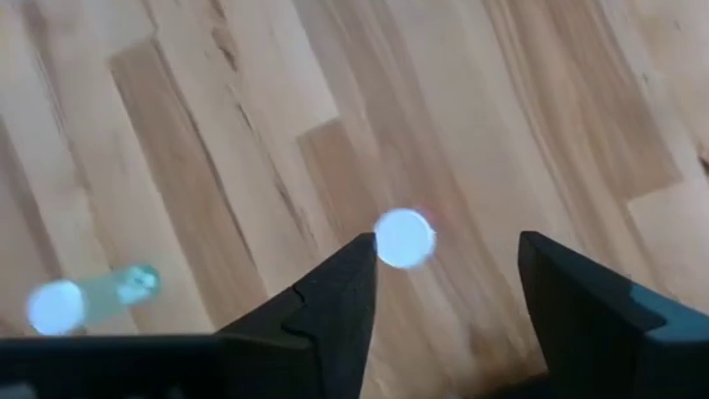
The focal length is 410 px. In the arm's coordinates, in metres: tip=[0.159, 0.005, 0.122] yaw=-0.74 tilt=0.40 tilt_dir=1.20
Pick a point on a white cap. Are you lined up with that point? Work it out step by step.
White cap: pixel (405, 235)
Going straight down, the gripper lands at: (469, 211)
Offset right in the picture ≈ -0.027 m
Offset up in the picture ≈ -0.006 m
Picture right, in the arm's axes = (cos(yaw), sin(yaw)) = (cos(-0.74), sin(-0.74)) = (0.738, -0.674)
Picture up, in the arm's axes = (-sin(yaw), cos(yaw)) = (0.674, 0.738)
Move = offset right × picture right + offset up × picture up = -0.027 × (0.738, -0.674) + (-0.006) × (0.674, 0.738) = (-0.024, 0.014) m
Target = tip + move = (0.159, 0.005) + (-0.024, 0.014) = (0.135, 0.019) m
Distance to move = √((-0.024)² + 0.014²) = 0.028 m
Lined up (within 0.02 m)? 0.028 ≥ 0.02, so no
